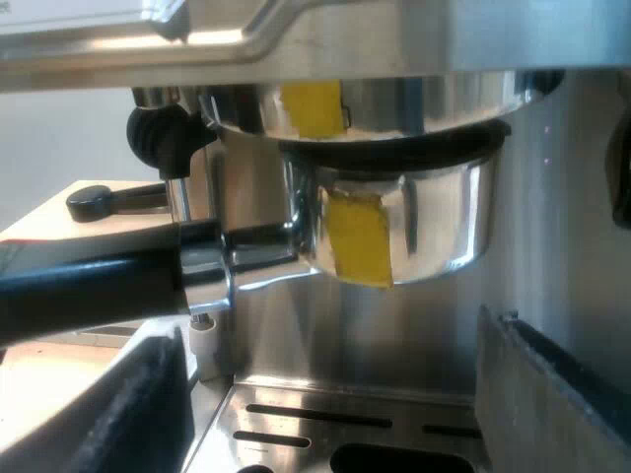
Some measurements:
- distance camera to the metal holder at 399,232 (centimetres): 15.4
- the slotted metal drip tray at 315,419 depth (from camera) (centimetres): 26.1
- the steam wand at 182,212 depth from viewpoint (centimetres): 24.5
- the handle at 99,286 distance to camera (centimetres): 16.5
- 3D dist the spot at 236,441 to the handle at 99,286 (centimetres): 11.6
- camera-to-spot at 538,32 distance (centimetres): 9.1
